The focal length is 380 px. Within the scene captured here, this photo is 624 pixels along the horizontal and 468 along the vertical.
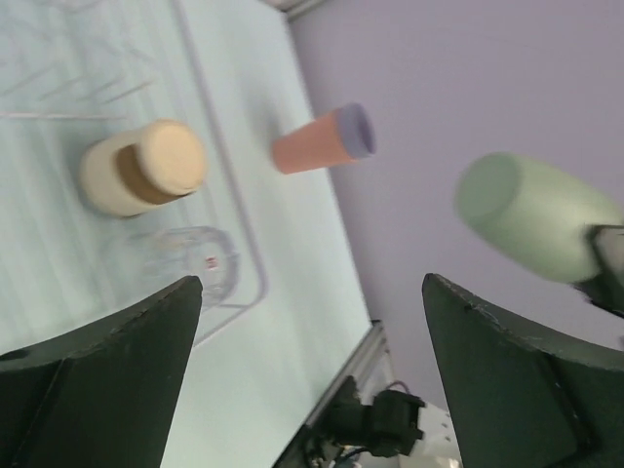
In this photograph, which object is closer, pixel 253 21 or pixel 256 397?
pixel 256 397

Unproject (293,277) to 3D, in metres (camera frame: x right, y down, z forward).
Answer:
(-0.036, 0.067, 0.630)

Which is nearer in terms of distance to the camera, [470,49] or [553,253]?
[553,253]

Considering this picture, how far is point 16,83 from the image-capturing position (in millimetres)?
318

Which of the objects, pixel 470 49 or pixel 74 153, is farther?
pixel 470 49

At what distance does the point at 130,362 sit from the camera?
3.72 inches

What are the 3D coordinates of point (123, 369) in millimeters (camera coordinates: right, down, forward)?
(-46, 32, 91)

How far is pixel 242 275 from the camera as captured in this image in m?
0.519

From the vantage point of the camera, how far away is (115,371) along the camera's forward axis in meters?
0.088

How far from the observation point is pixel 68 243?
1.082 feet

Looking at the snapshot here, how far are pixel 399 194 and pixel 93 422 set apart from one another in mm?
787

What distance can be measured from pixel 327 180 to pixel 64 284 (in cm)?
56.8

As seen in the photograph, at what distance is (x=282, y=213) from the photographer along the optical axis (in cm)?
63.4

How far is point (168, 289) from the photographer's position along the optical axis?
12.5 centimetres

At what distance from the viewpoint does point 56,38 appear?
355 mm

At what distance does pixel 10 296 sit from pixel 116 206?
10.3 centimetres

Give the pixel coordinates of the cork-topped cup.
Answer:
[147,169]
